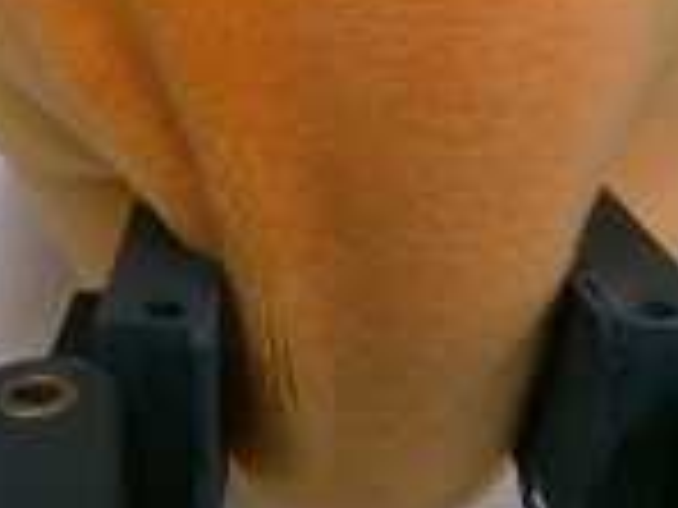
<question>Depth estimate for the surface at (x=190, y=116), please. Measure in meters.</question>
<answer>about 0.075 meters</answer>
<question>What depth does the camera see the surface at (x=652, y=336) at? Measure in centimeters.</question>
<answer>about 7.6 centimeters</answer>
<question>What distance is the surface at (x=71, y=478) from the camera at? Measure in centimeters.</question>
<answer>about 6.3 centimeters</answer>
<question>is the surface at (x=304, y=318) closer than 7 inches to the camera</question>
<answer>yep</answer>
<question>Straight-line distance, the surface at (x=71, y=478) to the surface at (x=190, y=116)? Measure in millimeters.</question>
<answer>about 28 millimeters</answer>
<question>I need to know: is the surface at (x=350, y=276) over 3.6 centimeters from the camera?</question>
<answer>yep</answer>
